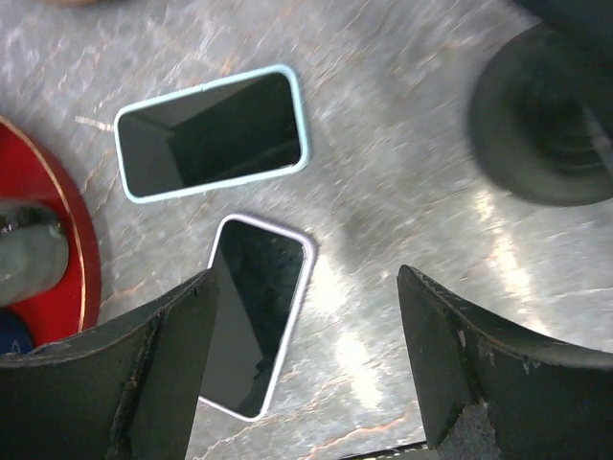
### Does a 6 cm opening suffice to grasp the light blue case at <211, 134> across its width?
nope

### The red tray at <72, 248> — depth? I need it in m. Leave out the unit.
0.317

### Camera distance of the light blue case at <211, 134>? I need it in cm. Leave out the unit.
27.7

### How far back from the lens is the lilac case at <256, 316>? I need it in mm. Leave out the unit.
281

